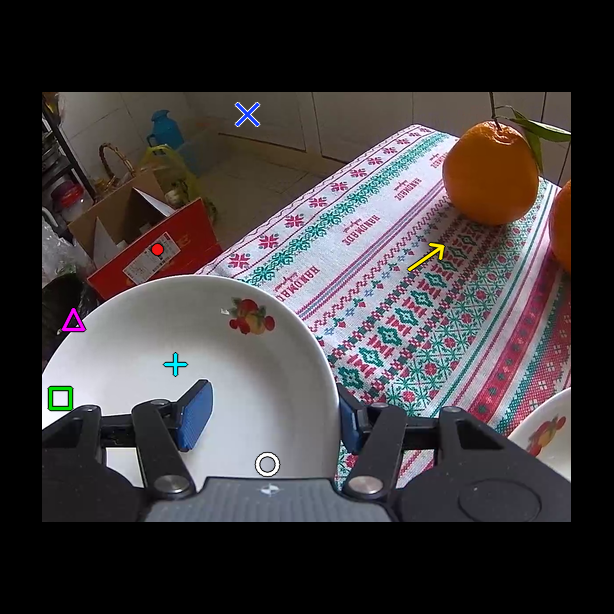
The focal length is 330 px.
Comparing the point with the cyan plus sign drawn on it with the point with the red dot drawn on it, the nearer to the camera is the point with the cyan plus sign drawn on it.
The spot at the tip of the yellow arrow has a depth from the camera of 22.2 cm.
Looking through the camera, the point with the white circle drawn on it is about 13.2 cm away.
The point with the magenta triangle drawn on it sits 62.0 cm from the camera.
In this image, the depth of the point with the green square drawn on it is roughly 14.3 cm.
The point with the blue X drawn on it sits 124.6 cm from the camera.
